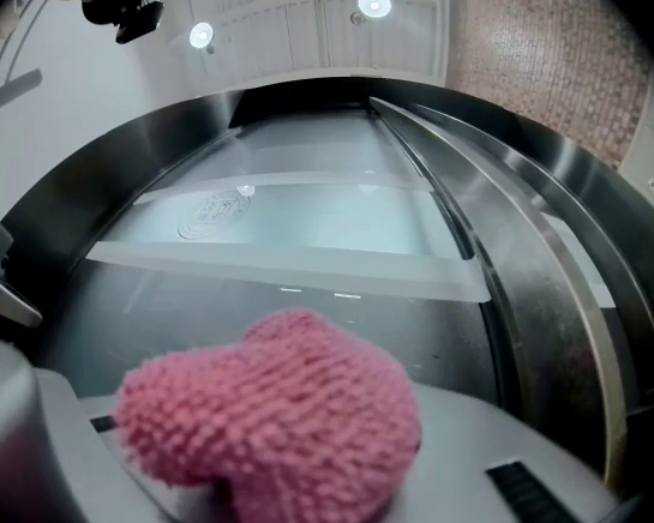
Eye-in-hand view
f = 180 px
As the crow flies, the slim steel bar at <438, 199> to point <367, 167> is 14.7 cm.
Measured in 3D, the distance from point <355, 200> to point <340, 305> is 16.3 cm.
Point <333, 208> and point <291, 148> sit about 32.3 cm from each other.
